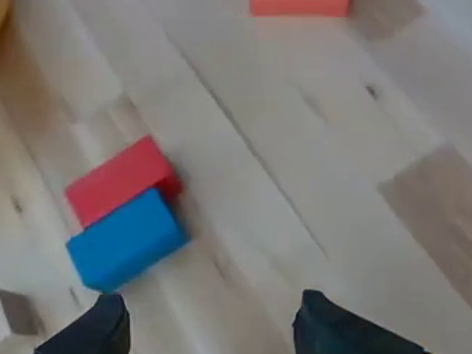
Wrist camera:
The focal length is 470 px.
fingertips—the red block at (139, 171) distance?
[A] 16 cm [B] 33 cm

A

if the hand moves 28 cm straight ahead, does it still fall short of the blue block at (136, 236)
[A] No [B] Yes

A

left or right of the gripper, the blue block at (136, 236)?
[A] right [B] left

B

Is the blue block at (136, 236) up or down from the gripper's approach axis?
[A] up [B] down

B

